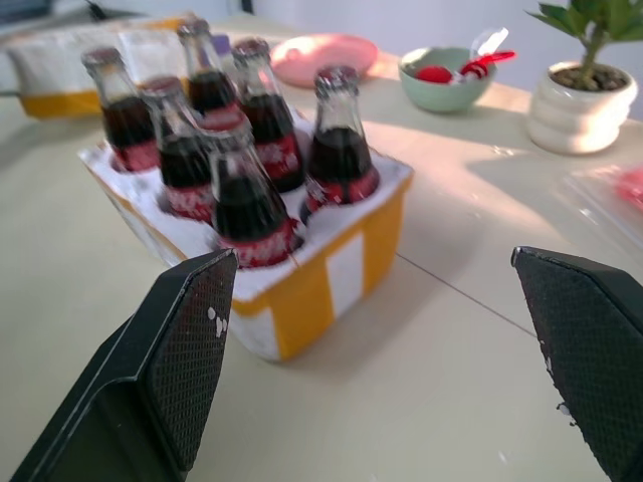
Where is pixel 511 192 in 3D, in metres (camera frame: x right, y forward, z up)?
(0.199, 0.408, 0.049)

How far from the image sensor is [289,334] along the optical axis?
0.277 m

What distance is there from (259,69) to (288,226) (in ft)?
0.413

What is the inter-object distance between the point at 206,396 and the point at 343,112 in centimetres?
21.3

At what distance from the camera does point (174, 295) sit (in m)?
0.070

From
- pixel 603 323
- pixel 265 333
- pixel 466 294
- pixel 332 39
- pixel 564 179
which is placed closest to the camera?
pixel 603 323

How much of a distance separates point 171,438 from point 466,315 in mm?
283

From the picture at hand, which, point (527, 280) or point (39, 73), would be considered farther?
point (39, 73)

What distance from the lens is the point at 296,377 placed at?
0.286 metres

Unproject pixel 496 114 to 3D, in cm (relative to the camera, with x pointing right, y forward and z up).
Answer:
(23.6, 52.4, 16.6)

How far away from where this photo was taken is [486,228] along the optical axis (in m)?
0.372

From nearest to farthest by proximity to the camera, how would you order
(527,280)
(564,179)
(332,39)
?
(527,280) → (564,179) → (332,39)

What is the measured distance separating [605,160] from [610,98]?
64mm

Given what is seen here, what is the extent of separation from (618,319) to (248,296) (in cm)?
18.7

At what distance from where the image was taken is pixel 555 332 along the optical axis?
83 mm

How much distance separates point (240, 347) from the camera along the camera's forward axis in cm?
30.6

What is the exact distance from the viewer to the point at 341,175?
27.3 centimetres

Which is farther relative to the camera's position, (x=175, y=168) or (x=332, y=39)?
(x=332, y=39)

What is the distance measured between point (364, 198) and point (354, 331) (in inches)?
4.15

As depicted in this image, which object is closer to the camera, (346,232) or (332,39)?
(346,232)

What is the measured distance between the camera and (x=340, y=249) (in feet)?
0.871

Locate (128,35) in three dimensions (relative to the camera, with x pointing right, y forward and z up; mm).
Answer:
(-257, 533, 277)

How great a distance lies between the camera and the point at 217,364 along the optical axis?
85mm
